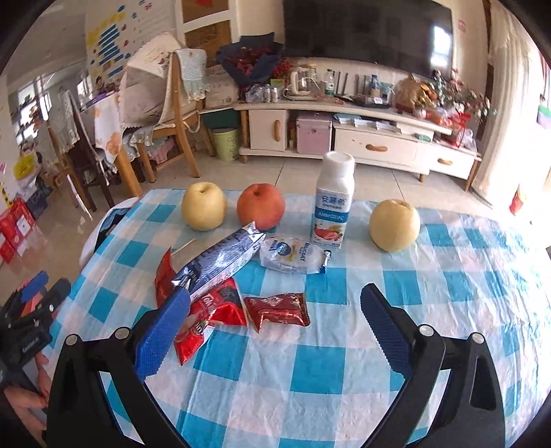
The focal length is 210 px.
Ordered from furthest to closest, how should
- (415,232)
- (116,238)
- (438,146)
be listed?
1. (438,146)
2. (116,238)
3. (415,232)

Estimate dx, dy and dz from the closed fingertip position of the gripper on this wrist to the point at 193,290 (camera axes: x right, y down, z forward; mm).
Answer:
(-93, 32, 82)

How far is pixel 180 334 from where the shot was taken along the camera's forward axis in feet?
0.641

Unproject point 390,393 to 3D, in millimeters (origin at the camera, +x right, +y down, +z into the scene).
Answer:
(123, 179, 152)

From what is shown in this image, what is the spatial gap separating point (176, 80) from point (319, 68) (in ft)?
3.058

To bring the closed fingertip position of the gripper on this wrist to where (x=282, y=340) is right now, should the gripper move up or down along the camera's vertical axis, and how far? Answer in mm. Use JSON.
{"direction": "down", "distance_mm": 91}

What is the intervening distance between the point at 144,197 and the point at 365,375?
55.8 cm

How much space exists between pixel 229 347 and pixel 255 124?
132.0 centimetres

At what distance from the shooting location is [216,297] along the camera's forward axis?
0.231 meters

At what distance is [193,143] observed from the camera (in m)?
1.754

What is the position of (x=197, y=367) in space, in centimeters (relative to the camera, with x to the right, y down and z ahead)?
(-9.0, 15.8, 19.1)

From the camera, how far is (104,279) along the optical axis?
0.275m

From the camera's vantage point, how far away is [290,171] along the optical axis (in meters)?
1.368

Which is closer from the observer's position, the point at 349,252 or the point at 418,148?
the point at 349,252

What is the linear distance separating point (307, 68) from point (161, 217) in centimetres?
130.1

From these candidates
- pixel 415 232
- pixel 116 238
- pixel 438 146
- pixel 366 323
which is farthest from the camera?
pixel 438 146

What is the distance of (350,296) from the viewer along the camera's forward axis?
0.822ft

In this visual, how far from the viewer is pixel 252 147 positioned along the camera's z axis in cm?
137.5

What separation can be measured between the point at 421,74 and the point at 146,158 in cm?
210.4

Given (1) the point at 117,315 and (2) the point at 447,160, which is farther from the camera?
(2) the point at 447,160

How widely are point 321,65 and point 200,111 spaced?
0.922 meters

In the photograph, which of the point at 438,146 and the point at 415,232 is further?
the point at 438,146

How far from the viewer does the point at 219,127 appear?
138.8 cm

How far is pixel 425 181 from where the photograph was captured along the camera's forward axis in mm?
1251

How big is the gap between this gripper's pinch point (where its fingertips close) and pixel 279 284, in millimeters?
148

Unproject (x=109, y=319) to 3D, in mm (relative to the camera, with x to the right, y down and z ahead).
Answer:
(-252, 138, 223)

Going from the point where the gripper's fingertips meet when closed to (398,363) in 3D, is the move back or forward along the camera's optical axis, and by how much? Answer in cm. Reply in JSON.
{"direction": "back", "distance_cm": 6.9}
